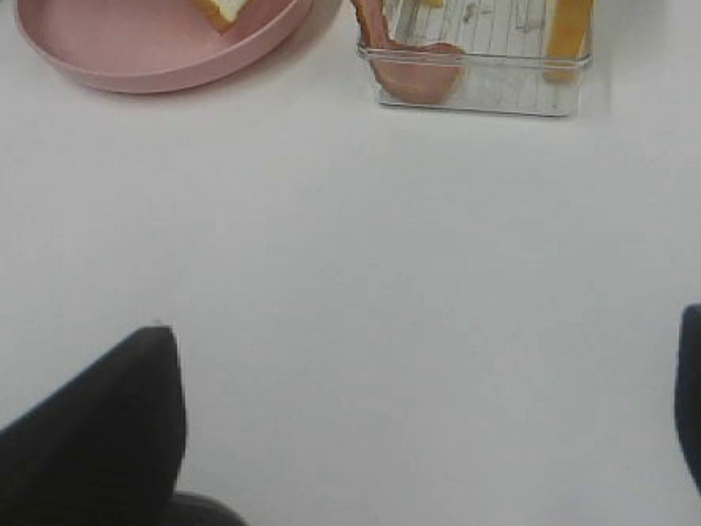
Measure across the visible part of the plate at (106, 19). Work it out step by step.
Actual size: about 19.2 cm
Opposite edges: (16, 3), (307, 9)
Apparent size = sqrt((307 - 16)^2 + (9 - 3)^2) = 291 px
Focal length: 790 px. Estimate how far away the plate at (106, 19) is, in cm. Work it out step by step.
Distance from the camera = focal length * actual size / apparent size = 790 * 19.2 / 291 = 52.1 cm
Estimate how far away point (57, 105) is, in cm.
50.5
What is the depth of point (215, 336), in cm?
39.4
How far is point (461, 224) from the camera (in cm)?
42.7
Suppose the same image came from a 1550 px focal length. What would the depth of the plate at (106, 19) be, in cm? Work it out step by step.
Distance from the camera = focal length * actual size / apparent size = 1550 * 19.2 / 291 = 102.3 cm
